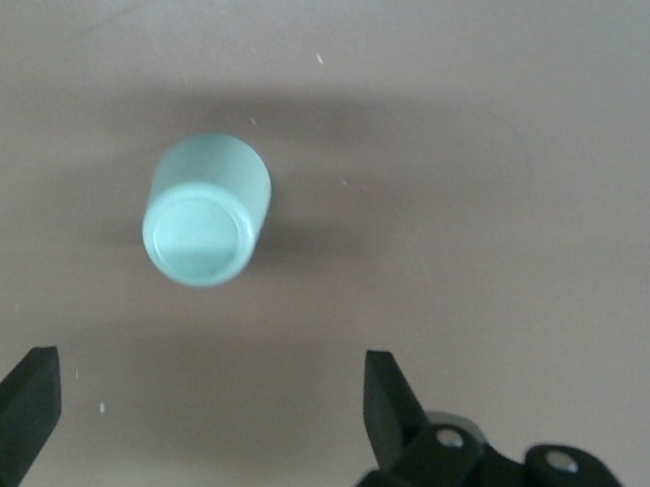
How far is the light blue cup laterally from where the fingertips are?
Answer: 8 millimeters to the left
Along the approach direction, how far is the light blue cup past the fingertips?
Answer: 98 millimeters
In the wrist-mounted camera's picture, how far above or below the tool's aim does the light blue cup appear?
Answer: 42 millimeters up
